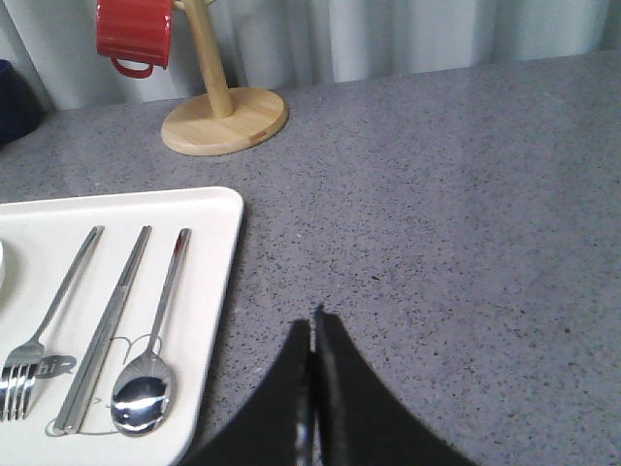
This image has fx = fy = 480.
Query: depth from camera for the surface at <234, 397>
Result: 29.4cm from the camera.
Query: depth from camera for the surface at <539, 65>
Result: 59.1cm from the camera.
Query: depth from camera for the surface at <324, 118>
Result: 55.1cm from the camera.
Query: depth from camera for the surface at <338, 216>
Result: 41.5cm from the camera.
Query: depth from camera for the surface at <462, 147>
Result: 47.4cm from the camera.
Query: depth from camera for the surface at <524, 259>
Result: 35.1cm from the camera.
